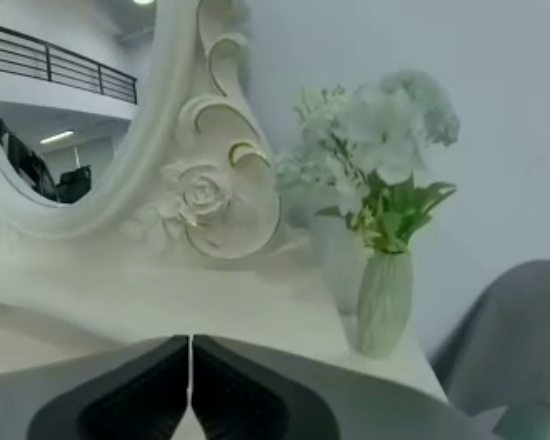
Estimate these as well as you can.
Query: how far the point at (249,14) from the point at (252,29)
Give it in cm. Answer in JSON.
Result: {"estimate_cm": 1.9}
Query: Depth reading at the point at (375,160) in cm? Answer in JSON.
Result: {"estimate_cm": 14.8}
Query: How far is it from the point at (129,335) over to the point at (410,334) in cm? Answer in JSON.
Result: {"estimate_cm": 34.3}
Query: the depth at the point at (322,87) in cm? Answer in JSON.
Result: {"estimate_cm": 27.0}
